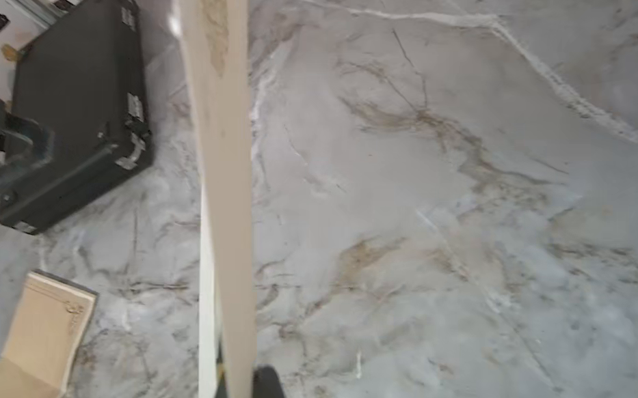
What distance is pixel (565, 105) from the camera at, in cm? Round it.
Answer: 37 cm.
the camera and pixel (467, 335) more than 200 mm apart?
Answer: Yes.
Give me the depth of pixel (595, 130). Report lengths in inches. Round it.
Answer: I'd say 14 in.
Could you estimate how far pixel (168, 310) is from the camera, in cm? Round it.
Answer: Maybe 45 cm.
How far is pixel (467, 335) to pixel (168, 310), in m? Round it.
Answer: 0.27 m or so.
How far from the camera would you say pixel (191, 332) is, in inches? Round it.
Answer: Looks like 17 in.
